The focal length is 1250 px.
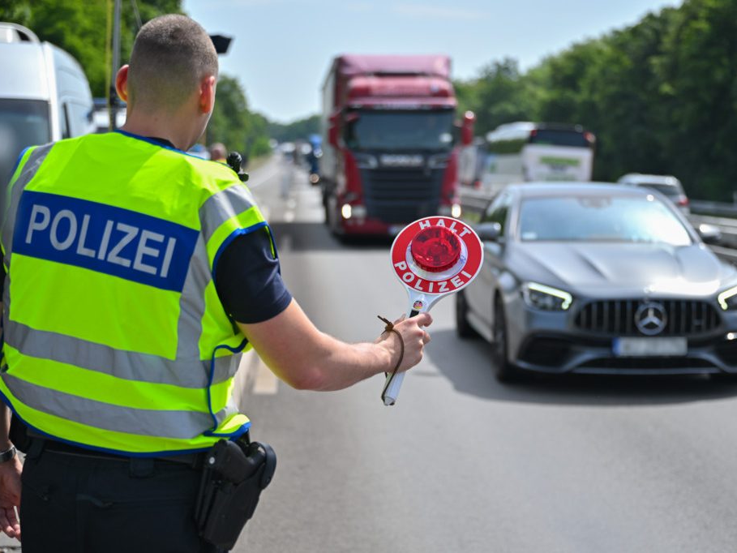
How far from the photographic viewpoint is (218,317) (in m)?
2.44

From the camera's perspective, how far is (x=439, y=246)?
3063 mm

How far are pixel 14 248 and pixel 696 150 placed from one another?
62177 mm

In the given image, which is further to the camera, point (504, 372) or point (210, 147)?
point (210, 147)

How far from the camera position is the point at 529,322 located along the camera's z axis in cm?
870

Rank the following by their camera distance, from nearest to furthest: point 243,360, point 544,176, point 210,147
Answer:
point 243,360, point 210,147, point 544,176

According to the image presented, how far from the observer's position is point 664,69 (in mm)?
67705

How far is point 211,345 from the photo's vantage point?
2449 millimetres

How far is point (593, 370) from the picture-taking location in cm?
862

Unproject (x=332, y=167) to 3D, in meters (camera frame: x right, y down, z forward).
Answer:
(-0.75, -2.31, 26.52)

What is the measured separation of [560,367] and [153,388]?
6.44 m

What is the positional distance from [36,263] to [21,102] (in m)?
8.70

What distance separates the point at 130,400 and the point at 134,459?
4.7 inches

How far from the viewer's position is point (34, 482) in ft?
8.29

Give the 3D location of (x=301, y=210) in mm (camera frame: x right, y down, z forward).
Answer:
(-2160, -2121, 40266)

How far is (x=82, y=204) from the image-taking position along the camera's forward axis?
2.47m

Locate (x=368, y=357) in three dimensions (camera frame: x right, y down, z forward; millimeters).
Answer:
(0, 175, 2693)

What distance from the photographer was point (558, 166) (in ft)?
149

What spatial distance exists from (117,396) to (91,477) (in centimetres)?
17

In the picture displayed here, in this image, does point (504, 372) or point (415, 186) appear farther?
point (415, 186)

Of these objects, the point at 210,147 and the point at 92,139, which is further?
the point at 210,147

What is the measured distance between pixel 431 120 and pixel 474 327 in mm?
13225

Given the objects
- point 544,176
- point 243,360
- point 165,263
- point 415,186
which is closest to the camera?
point 165,263
